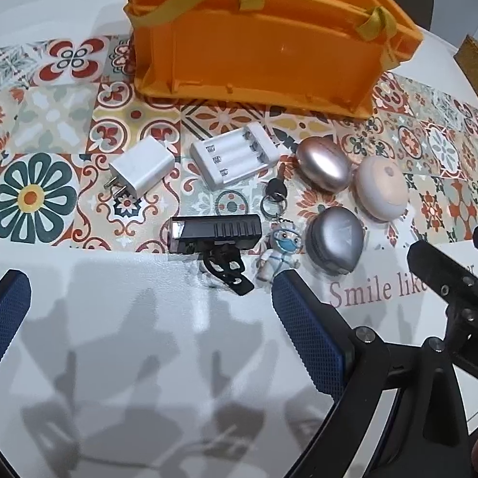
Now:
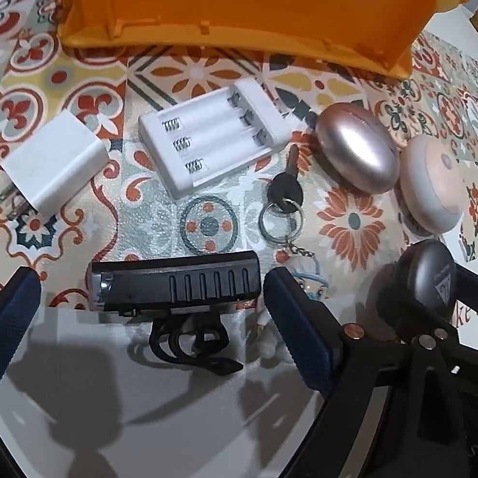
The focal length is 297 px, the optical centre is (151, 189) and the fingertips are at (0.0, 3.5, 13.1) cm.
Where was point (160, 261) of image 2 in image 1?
[209, 217]
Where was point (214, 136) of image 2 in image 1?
[234, 156]
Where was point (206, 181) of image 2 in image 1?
[230, 181]
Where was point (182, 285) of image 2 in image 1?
[221, 229]
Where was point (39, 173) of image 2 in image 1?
[137, 171]
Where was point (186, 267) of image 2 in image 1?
[222, 220]
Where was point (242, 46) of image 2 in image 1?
[253, 101]
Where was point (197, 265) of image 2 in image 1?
[229, 219]
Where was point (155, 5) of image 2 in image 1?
[200, 73]
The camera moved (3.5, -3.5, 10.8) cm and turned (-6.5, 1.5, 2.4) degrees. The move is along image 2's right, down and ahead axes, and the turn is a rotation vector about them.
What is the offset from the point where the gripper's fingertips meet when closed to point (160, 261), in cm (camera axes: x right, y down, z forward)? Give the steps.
In image 1: (209, 217)
Lens distortion: small
With the camera's turn undone = (209, 217) rotated by (6.5, -1.5, -2.4) degrees = (201, 181)
Shift in y = 181 - 261 = -80 px
Pixels from centre = 181 - 189 = -8 px
Depth = (focal length × move down - pixels from centre × move ahead) / shift = (297 × (-3.5) - (-8) × 10.8) / (-80) = (-1039.5 - (-86.4)) / (-80) = -953.1 / (-80) = 11.9 cm
Right of the camera = (x - centre x) × depth / focal length = (160 - 151) × 11.9 / 297 = 0.4 cm
Down from the camera = (y - centre y) × depth / focal length = (261 - 189) × 11.9 / 297 = 2.9 cm
From the fingertips = (right, down, depth) - fingertips = (0.4, 2.9, 11.9) - (0.0, 3.5, 13.1) = (0.4, -0.6, -1.2) cm
Would the fingertips close on that exact spot? yes
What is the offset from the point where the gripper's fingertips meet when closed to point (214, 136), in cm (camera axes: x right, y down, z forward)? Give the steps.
In image 1: (234, 156)
Lens distortion: small
With the camera's turn undone = (234, 156) rotated by (6.5, -1.5, -2.4) degrees = (225, 118)
Shift in y = 118 - 136 = -18 px
Pixels from centre = 118 - 189 = -71 px
Depth = (focal length × move down - pixels from centre × move ahead) / shift = (297 × (-3.5) - (-71) × 10.8) / (-18) = (-1039.5 - (-766.8)) / (-18) = -272.7 / (-18) = 15.1 cm
Right of the camera = (x - centre x) × depth / focal length = (214 - 151) × 15.1 / 297 = 3.2 cm
Down from the camera = (y - centre y) × depth / focal length = (136 - 189) × 15.1 / 297 = -2.7 cm
From the fingertips = (right, down, depth) - fingertips = (3.2, -2.7, 15.1) - (0.0, 3.5, 13.1) = (3.2, -6.2, 2.0) cm
Would the fingertips close on that exact spot? no
